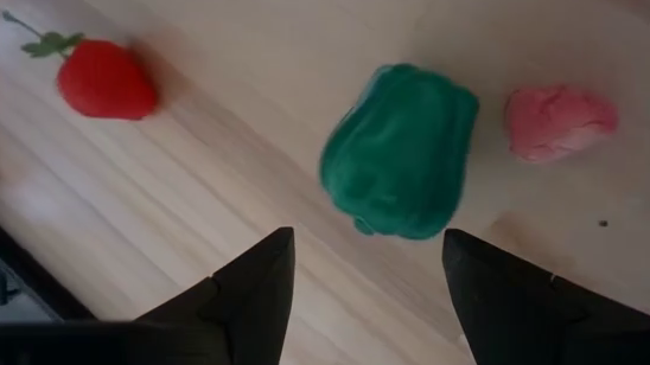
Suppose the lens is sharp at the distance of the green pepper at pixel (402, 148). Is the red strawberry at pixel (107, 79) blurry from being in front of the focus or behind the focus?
Behind the focus.

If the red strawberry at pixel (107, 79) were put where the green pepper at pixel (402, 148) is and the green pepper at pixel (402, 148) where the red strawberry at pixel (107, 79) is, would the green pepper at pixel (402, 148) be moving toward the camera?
No.

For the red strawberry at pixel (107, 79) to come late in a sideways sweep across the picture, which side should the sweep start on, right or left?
Right.

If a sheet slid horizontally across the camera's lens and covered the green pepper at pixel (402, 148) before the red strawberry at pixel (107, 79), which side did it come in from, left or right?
Right.

